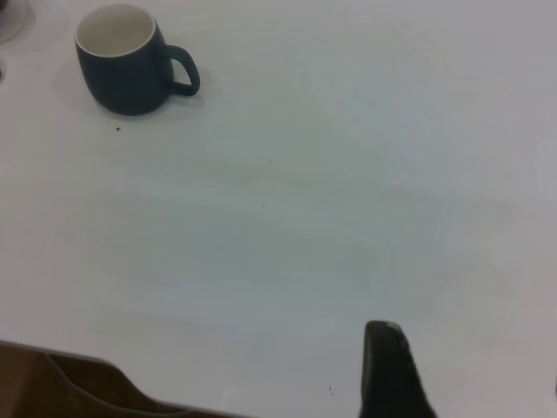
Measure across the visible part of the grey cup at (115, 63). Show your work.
Real size ≈ 9.2 cm
Endpoints: (84, 76), (165, 43)
Size in pixels = √((165 - 84)² + (76 - 43)²) = 87 px
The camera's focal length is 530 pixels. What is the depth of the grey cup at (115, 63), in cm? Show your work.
Distance from the camera = focal length · real size / size in pixels = 530 · 9.2 / 87 = 56.0 cm
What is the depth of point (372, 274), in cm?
49.2
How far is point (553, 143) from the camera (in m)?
0.560
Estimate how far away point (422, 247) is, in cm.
50.5
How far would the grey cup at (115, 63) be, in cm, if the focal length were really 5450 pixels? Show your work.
Distance from the camera = focal length · real size / size in pixels = 5450 · 9.2 / 87 = 576.3 cm
